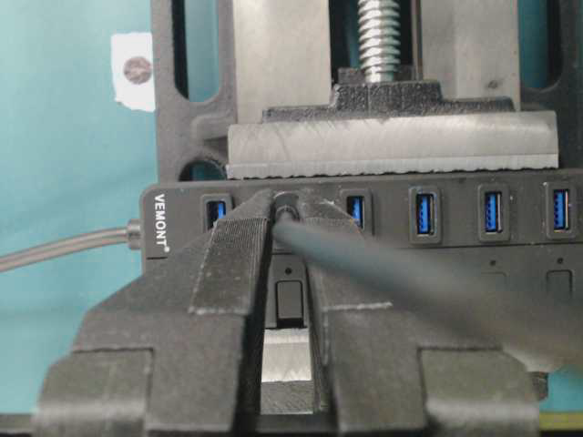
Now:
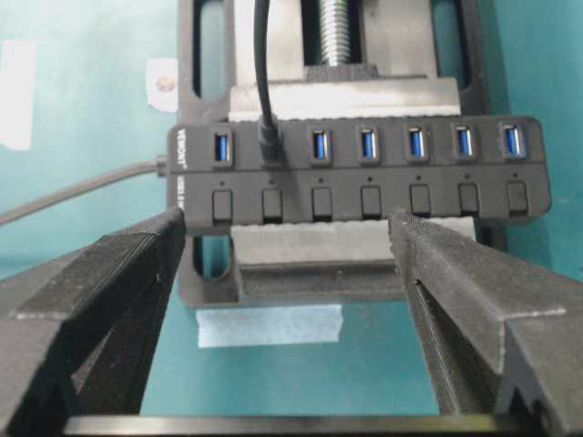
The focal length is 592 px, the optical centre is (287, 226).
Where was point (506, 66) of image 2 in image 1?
out of view
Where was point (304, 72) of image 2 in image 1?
[334, 93]
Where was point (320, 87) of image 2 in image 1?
[357, 124]
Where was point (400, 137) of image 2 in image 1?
[470, 202]
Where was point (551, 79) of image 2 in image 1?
out of view
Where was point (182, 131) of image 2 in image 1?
[161, 196]
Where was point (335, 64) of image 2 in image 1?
[379, 77]
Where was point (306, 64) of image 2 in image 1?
[332, 45]
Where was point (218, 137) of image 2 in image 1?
[211, 203]
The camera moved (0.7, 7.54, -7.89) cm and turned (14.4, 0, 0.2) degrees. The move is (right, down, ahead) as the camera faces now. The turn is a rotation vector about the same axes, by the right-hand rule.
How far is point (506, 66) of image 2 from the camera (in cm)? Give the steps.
Same point in image 1: out of view, so can't triangulate
Estimated depth: about 32.1 cm
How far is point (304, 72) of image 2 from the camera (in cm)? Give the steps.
Same point in image 1: (334, 93)
Lens distortion: small
Corrected for the turn = (334, 93) rotated by (-14.4, 0, -0.2) degrees = (333, 244)
Parallax in y = 244 - 72 = 172 px
Pixels from centre = 244 - 226 = 18 px
Depth = (focal length * move down - pixels from centre * move ahead) / parallax = (592 * 7.54 - 18 * (-7.89)) / 172 = (4463.68 - (-142.02)) / 172 = 4605.7 / 172 = 26.8 cm
